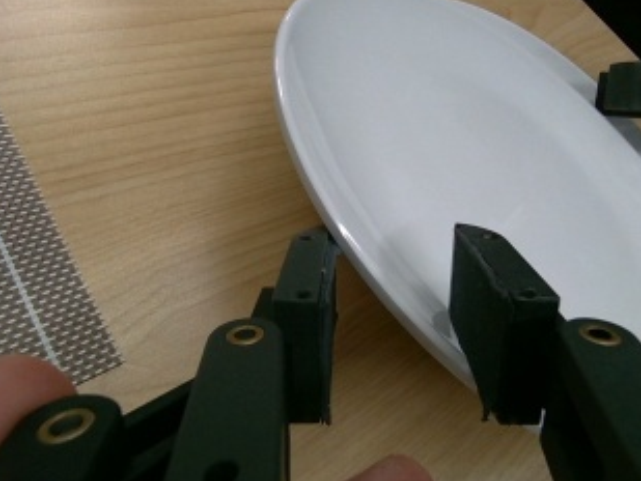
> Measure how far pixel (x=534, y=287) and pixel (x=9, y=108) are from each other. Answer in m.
Roughly 0.149 m
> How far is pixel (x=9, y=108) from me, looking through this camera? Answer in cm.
Roughly 13.8 cm
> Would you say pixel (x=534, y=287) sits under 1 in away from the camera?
Nope
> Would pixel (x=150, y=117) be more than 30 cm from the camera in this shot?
Nope
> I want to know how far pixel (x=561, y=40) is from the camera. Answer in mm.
Roughly 340 mm
